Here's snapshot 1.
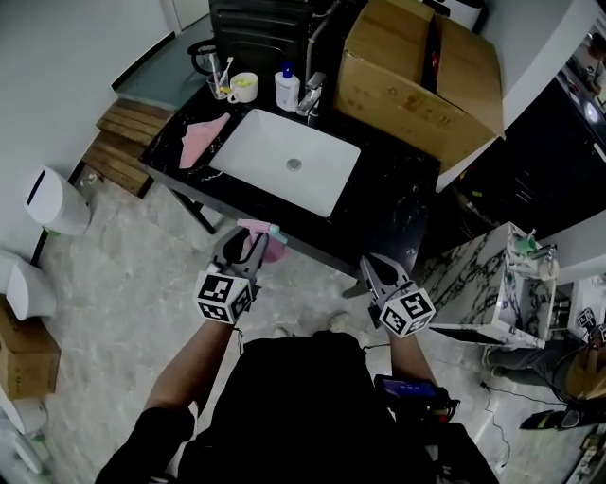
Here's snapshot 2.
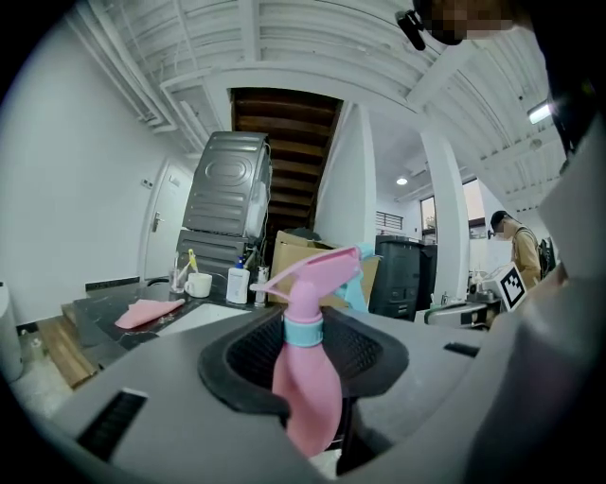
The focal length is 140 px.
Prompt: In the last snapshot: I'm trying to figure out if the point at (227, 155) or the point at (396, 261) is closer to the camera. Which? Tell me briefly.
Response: I'd say the point at (227, 155).

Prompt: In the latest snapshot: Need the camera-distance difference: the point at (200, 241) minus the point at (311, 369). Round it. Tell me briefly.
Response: Roughly 31 in farther from the camera.

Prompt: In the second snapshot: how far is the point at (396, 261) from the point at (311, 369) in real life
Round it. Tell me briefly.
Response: I get 51 in.

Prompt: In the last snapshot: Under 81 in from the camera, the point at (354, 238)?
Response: Yes

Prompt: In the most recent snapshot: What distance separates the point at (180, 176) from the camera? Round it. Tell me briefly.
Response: That's 82 in.

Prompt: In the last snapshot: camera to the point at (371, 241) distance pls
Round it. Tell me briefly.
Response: Depth: 37 in.

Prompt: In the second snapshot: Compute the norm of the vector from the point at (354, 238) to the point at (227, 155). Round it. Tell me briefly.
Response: Best guess: 46 in.

